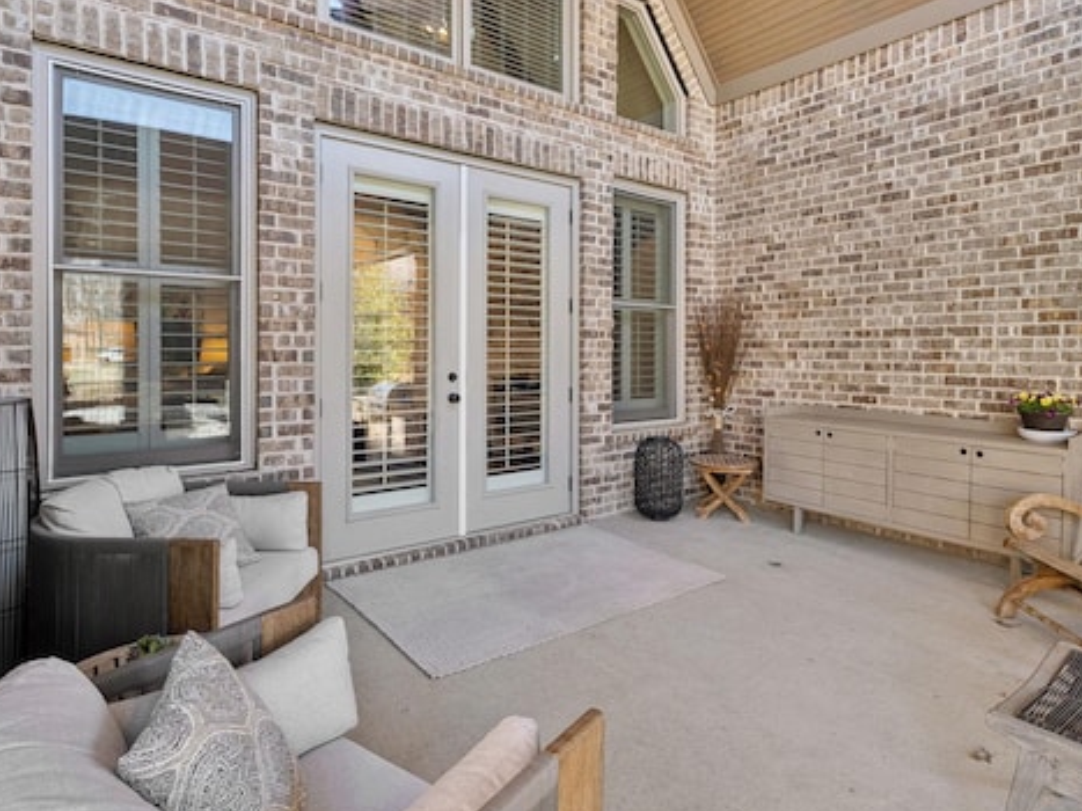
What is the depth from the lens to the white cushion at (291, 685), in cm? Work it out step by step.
Opposite edges: (244, 680), (345, 621)
True span across the line of sight ≈ 26.5 cm
Span in the image = sqrt((345 - 244)^2 + (680 - 621)^2) = 117 px
Focal length ≈ 660 px
Distance from the camera = focal length * true span / span in the image = 660 * 26.5 / 117 = 149.5 cm
